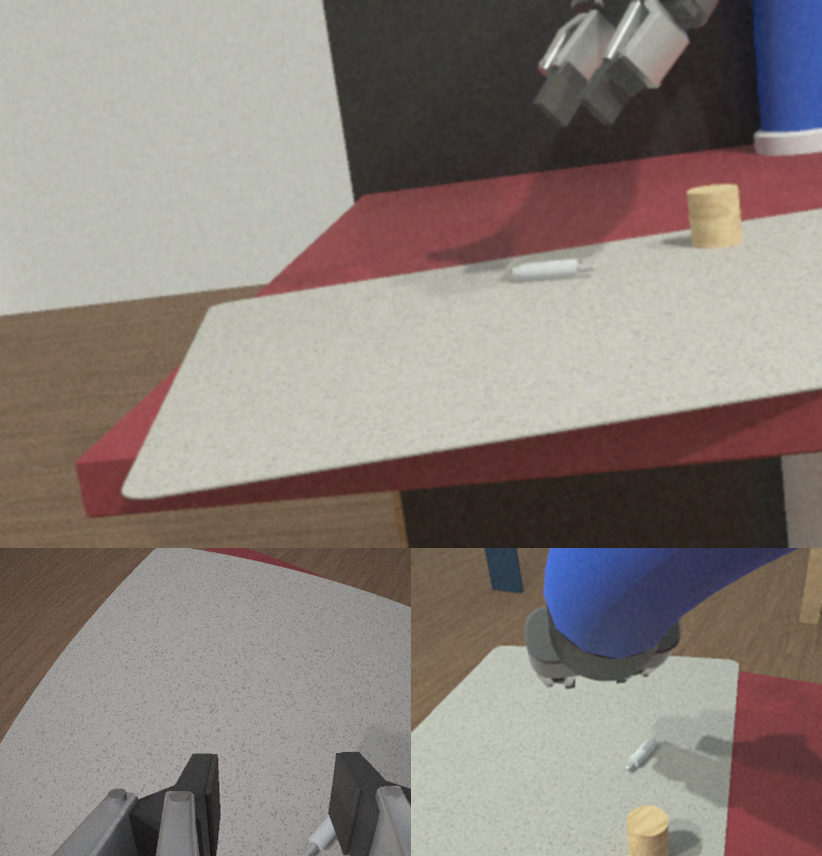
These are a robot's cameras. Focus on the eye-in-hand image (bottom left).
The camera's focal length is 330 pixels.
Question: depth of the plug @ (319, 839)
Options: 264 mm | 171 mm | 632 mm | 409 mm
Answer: 171 mm

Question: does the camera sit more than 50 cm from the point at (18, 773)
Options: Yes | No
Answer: No

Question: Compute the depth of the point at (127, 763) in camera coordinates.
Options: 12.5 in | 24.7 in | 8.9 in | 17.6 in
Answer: 8.9 in

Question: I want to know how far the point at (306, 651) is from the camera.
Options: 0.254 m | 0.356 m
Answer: 0.254 m

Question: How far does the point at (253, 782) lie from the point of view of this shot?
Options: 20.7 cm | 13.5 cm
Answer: 20.7 cm

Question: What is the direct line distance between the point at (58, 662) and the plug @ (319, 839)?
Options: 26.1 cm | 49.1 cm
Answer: 26.1 cm

